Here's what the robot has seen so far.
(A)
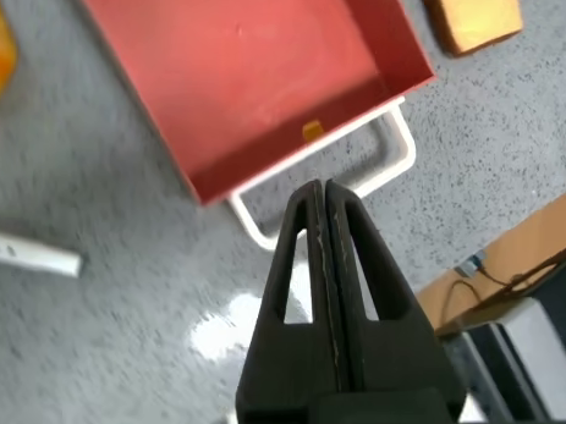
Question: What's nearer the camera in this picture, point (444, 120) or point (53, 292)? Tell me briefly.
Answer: That would be point (53, 292).

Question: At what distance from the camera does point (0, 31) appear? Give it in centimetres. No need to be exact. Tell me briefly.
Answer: That's 24 cm.

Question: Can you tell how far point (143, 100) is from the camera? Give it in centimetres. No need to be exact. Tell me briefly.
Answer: Close to 27 cm.

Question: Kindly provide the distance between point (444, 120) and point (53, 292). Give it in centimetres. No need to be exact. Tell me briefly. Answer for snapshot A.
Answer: ~35 cm

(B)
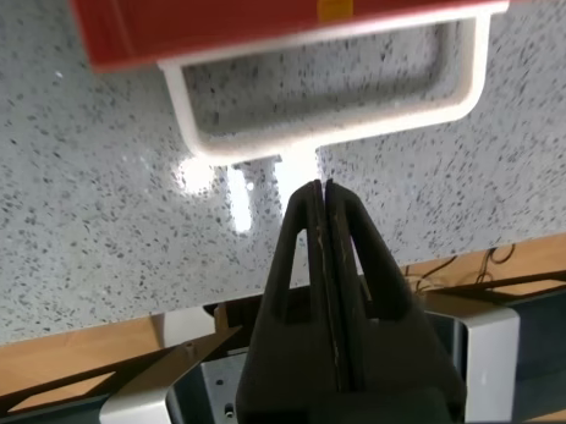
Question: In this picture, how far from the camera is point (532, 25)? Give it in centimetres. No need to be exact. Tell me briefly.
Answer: Close to 22 cm.

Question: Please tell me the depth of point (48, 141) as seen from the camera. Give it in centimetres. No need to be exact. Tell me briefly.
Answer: It's 20 cm away.

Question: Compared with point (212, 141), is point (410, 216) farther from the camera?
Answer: yes

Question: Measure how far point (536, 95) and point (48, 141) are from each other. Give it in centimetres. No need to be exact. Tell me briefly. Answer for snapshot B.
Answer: My estimate is 28 cm.

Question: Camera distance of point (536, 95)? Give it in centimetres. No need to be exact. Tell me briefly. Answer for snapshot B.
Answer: That's 24 cm.

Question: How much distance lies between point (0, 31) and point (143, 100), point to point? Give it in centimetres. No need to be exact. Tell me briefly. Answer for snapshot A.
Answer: I get 9 cm.

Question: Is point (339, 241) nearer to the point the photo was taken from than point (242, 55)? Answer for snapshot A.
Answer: yes

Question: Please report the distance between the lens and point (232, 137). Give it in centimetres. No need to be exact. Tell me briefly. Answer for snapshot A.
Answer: The camera is 30 cm from point (232, 137).

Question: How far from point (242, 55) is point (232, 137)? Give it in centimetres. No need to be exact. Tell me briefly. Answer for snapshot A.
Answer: Approximately 6 cm.

